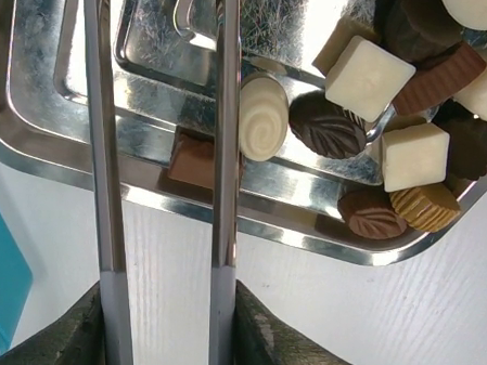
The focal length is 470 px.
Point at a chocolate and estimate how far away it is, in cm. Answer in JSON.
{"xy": [325, 127], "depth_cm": 21.0}
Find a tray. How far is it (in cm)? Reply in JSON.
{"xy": [23, 100], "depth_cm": 22.4}
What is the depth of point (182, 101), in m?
0.220
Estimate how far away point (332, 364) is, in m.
0.082
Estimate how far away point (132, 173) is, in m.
0.241
